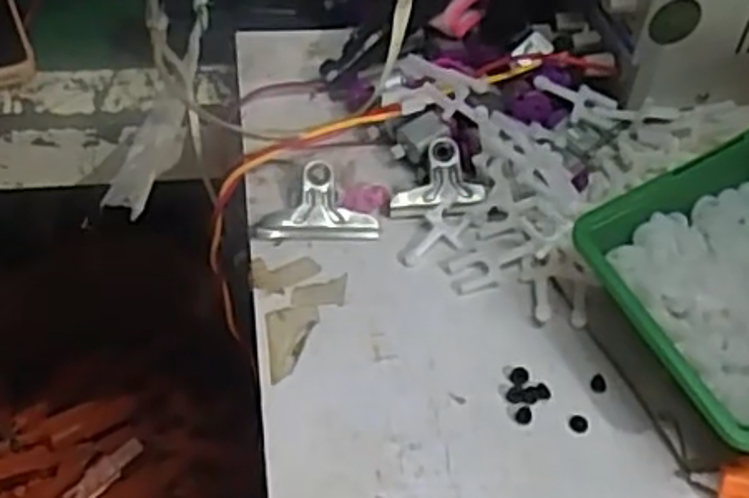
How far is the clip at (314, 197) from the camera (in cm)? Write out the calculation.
Opposite edges: (253, 230), (380, 229)
True size ≈ 5.8 cm
Size in pixels = √((380 − 253)² + (230 − 229)²) = 127 px
Focal length ≈ 950 px
Distance from the camera = focal length × true size ÷ size in pixels = 950 × 5.8 ÷ 127 = 43.4 cm
